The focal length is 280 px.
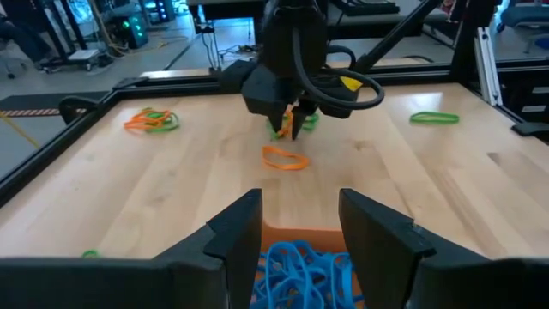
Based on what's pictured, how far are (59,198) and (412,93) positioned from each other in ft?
1.963

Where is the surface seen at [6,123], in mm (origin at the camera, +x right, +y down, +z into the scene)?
(-2432, -305, 2476)

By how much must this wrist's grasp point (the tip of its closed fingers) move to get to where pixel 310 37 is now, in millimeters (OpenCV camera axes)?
(20, -126, 139)

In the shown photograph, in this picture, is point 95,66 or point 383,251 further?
point 95,66

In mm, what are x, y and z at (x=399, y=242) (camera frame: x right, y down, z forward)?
(29, 20, 65)

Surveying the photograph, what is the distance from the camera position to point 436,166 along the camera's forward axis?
14.07 inches

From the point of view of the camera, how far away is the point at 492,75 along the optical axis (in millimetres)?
492

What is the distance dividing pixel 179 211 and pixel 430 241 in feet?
0.980

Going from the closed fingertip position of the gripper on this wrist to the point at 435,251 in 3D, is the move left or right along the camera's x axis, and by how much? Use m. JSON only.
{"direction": "right", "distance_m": 0.025}

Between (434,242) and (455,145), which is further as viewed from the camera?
(455,145)

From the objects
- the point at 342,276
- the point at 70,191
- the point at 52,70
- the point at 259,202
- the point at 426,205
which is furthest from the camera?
the point at 52,70

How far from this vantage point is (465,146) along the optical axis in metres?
0.389

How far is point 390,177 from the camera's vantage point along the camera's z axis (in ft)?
1.135

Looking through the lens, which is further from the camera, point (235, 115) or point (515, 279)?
point (235, 115)

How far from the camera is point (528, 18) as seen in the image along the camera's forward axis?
241.8cm

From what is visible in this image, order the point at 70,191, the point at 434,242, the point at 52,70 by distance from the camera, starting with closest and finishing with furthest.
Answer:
the point at 434,242
the point at 70,191
the point at 52,70

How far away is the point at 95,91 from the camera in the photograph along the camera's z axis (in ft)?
9.957

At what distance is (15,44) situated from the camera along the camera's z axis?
361.4cm

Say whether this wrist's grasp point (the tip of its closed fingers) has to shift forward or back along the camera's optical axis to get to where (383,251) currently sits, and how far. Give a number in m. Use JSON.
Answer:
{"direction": "back", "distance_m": 0.037}

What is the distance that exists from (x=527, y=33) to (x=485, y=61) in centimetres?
290.0

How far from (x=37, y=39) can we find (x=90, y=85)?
1.273 metres

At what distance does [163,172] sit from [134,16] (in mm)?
4903

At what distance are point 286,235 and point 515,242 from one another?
0.718 ft

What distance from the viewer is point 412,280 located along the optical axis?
6.0 cm

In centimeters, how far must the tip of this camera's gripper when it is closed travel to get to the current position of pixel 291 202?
21.5

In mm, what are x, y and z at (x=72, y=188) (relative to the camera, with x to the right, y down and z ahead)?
(-272, 42, 367)

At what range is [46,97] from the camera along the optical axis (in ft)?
9.736
